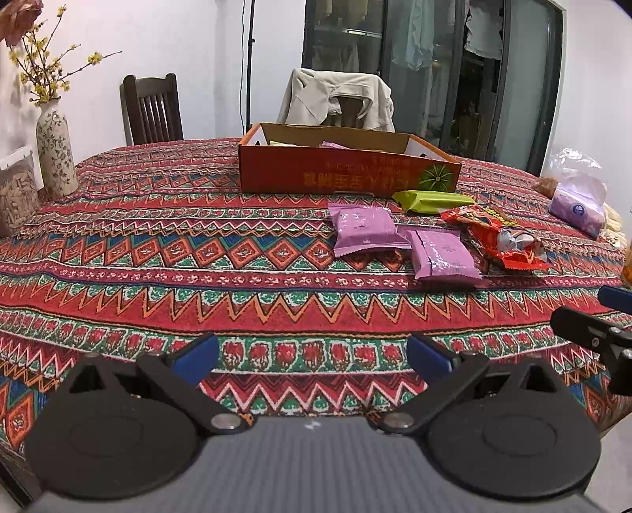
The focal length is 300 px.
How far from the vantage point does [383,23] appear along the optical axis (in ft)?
5.076

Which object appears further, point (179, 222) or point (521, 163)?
point (521, 163)

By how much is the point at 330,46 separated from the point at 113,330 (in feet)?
7.543

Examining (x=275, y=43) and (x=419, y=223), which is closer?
(x=419, y=223)

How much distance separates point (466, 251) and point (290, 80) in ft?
4.189

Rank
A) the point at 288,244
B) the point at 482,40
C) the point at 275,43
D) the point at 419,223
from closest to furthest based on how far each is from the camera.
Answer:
the point at 288,244
the point at 419,223
the point at 275,43
the point at 482,40

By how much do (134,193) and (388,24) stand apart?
2.107 meters

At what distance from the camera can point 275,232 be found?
0.310 m

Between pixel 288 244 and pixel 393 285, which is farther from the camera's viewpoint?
pixel 288 244

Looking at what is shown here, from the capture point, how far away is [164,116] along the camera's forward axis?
3.143ft

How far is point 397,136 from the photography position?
560 mm

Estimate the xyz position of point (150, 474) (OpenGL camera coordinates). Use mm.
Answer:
(-30, -38, -37)

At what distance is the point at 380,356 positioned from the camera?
186mm

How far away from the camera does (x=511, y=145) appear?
2044 mm

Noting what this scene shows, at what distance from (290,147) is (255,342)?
0.866 ft

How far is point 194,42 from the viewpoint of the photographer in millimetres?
1132

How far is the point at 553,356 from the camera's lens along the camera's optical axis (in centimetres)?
17.7

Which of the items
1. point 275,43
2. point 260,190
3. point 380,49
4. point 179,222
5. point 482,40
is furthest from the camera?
point 482,40

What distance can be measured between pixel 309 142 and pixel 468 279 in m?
0.439

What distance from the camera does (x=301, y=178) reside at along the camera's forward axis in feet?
1.271

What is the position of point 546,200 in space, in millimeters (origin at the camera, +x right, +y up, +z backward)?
(571, 156, -547)

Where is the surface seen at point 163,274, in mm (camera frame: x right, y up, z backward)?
(-133, -9, -239)

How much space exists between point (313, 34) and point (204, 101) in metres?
0.862
